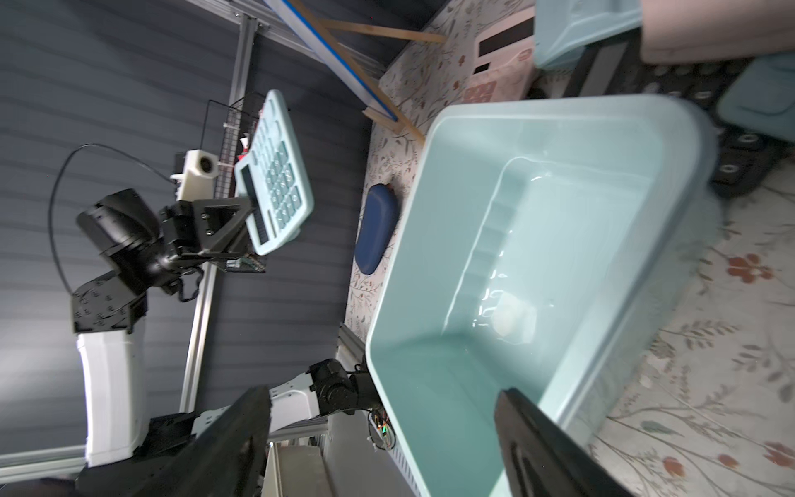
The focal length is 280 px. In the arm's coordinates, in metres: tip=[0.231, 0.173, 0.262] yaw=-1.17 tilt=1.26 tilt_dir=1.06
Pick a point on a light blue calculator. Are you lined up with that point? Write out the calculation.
Light blue calculator: pixel (274, 181)
Where the gripper would land if lowered straight down: (573, 391)
Error right in the picture ≈ -0.175 m
Error up in the picture ≈ 0.174 m
Picture right, in the arm's axes = (cos(yaw), sin(yaw)) = (cos(-1.17), sin(-1.17)) = (0.390, -0.921)
Picture up, in the arm's axes = (-sin(yaw), cos(yaw)) = (0.921, 0.390)
Move = error right · picture right + error up · picture up = -0.175 · (0.390, -0.921) + 0.174 · (0.921, 0.390) = (0.092, 0.229) m
New position = tip + move = (0.231, 0.173) + (0.092, 0.229) = (0.323, 0.402) m
Distance to move = √(0.092² + 0.229²) = 0.247 m
Lined up (within 0.02 m)? 0.247 ≥ 0.02, so no
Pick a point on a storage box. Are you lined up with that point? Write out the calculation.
Storage box: pixel (538, 241)
Where the gripper would land if lowered straight down: (573, 391)
Error right in the picture ≈ -0.083 m
Error up in the picture ≈ 0.133 m
Picture right, in the arm's axes = (cos(yaw), sin(yaw)) = (cos(-1.17), sin(-1.17)) = (0.390, -0.921)
Picture up, in the arm's axes = (-sin(yaw), cos(yaw)) = (0.921, 0.390)
Move = error right · picture right + error up · picture up = -0.083 · (0.390, -0.921) + 0.133 · (0.921, 0.390) = (0.090, 0.128) m
New position = tip + move = (0.231, 0.173) + (0.090, 0.128) = (0.321, 0.301) m
Distance to move = √(0.090² + 0.128²) = 0.156 m
Lined up (within 0.02 m)? 0.156 ≥ 0.02, so no
